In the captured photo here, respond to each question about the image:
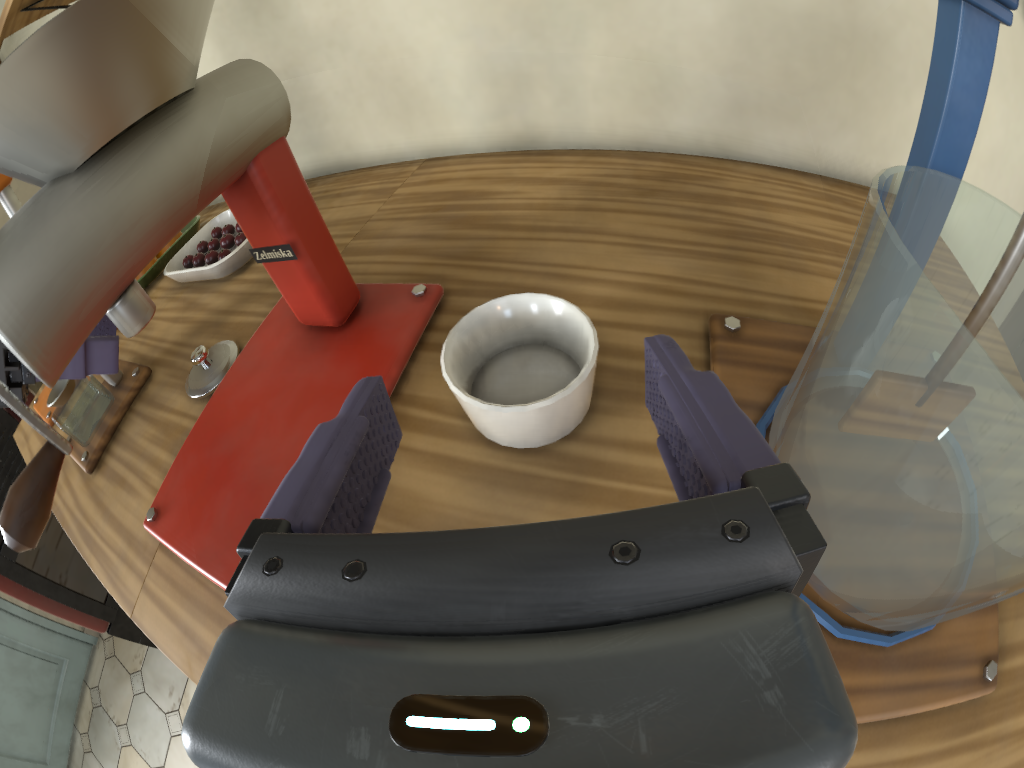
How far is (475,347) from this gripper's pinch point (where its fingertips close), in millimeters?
105

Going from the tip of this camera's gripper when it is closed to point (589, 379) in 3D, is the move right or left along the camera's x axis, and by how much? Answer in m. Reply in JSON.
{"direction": "right", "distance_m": 0.037}

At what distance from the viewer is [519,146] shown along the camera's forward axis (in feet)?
1.596

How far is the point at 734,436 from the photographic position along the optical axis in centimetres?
8.7

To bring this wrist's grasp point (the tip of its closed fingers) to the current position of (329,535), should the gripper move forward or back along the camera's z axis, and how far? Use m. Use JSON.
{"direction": "back", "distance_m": 0.084}

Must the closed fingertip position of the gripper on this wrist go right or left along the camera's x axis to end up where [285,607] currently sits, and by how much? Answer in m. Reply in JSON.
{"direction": "left", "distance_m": 0.038}

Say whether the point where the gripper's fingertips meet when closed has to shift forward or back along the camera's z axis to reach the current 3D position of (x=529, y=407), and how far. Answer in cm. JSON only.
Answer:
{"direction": "forward", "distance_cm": 4.1}

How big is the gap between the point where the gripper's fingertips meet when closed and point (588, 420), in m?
0.093

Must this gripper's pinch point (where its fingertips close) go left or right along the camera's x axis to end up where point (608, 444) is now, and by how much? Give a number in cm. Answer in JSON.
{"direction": "right", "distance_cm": 5.1}

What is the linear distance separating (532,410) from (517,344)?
0.272 feet

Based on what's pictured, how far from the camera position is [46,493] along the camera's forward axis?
0.335 ft

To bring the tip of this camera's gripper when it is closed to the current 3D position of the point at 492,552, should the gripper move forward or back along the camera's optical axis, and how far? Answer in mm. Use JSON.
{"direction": "back", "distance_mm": 91}

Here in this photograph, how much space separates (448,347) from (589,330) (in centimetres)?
7.6

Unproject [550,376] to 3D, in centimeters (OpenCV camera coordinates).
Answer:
(2.3, -0.4, 25.0)

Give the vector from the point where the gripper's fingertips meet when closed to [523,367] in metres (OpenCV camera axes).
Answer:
(0.006, -0.012, 0.105)

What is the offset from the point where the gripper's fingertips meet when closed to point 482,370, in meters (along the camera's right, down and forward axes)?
(-0.019, -0.010, 0.108)

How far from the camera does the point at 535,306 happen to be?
24.6 centimetres

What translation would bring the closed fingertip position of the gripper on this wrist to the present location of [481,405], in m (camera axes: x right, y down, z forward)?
(-0.016, 0.008, 0.046)

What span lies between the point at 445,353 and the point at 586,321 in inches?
3.04

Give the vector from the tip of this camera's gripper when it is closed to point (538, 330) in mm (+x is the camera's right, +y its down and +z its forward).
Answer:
(15, -35, 106)
